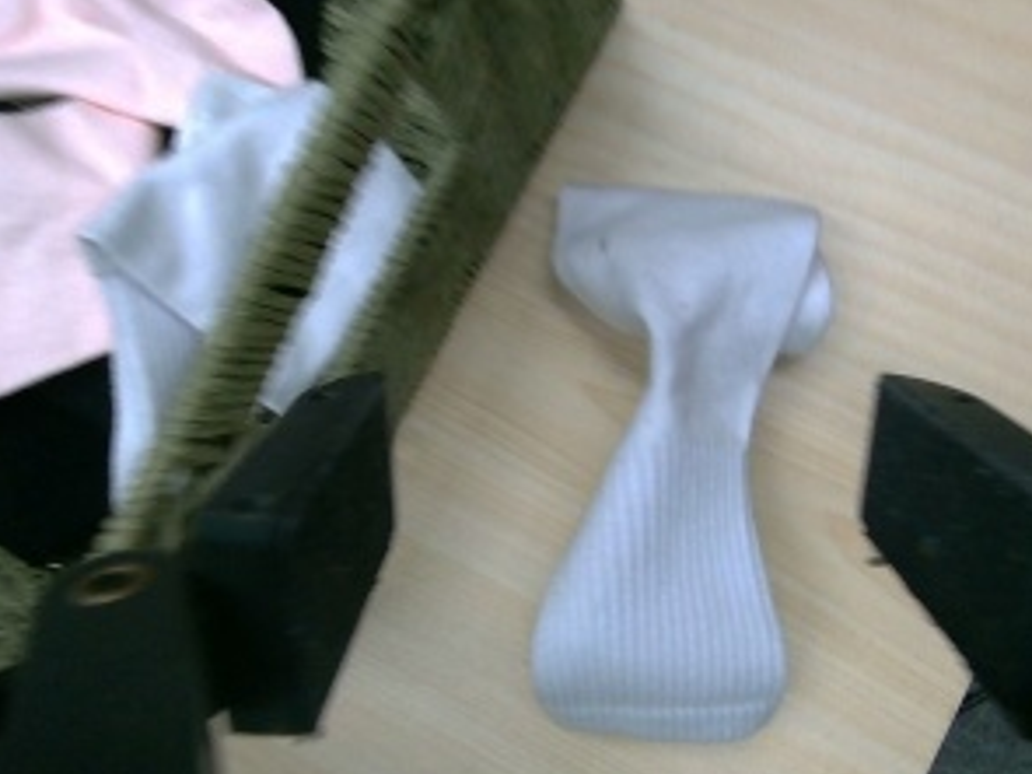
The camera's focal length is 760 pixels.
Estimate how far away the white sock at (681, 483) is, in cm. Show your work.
Real size ≈ 16.2 cm
Edge pixels: (668, 736), (697, 197)
Size in pixels = √((697 − 668)² + (736 − 197)²) = 540 px
Depth = focal length × real size ÷ size in pixels = 760 × 16.2 ÷ 540 = 22.8 cm
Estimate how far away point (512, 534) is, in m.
0.243
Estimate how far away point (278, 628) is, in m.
0.068
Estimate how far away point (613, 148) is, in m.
0.251
